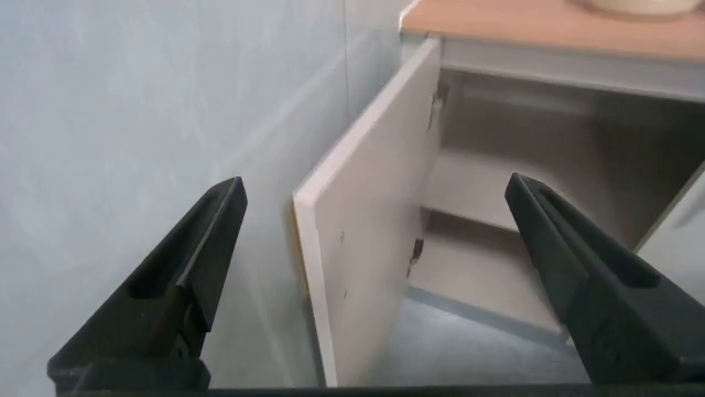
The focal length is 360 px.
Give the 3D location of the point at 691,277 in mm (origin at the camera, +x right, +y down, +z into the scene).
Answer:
(604, 132, 617)

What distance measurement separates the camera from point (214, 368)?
0.996 feet

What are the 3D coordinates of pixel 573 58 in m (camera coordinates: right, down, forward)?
(0.298, -0.192, 0.468)

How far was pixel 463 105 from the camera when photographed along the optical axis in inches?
39.86

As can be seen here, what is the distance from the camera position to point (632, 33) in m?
0.437

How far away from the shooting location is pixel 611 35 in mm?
433

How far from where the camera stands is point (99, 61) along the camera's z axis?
0.144m

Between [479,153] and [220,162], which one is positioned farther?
[479,153]

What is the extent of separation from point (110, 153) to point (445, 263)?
912 millimetres

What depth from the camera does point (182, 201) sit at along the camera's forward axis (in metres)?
0.210

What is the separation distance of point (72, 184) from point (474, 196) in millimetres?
724

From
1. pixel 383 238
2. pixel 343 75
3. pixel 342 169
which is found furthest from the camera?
pixel 383 238

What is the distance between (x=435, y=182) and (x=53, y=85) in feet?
2.400

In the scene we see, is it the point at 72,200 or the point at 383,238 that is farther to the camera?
the point at 383,238

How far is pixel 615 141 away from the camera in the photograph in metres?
0.884

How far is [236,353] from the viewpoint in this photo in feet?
1.080

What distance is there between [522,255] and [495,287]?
13.5 centimetres

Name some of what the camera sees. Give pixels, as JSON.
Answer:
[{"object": "open cabinet door", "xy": [353, 254]}]
